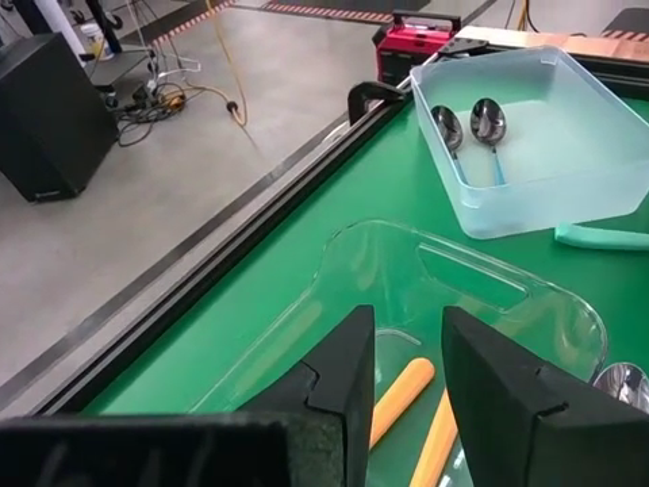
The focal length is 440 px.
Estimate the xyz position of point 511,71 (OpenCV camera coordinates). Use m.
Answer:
(0.241, -0.222, 0.542)

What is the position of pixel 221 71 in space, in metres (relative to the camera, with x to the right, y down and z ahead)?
(-0.690, -1.165, 3.047)

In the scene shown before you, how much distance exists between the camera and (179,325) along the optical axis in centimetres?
39.9

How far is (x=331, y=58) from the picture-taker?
2.896 m

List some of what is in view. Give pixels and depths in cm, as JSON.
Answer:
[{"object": "pale teal handle", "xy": [622, 242], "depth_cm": 35.0}]

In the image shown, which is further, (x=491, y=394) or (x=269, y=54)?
(x=269, y=54)

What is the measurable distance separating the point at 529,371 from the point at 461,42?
715 millimetres

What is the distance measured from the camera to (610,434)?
4.1 centimetres

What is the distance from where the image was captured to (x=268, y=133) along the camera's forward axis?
2.356m

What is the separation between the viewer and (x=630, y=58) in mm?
565

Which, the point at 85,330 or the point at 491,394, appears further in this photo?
the point at 85,330

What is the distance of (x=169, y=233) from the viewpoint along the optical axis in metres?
1.922

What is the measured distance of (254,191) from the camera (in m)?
2.008

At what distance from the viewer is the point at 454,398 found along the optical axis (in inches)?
3.60

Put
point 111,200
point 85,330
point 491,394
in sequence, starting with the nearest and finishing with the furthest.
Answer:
point 491,394 → point 85,330 → point 111,200

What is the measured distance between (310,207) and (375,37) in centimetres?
186.3

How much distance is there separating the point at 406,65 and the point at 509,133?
1.666 m

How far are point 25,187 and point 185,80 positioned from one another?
4.151ft
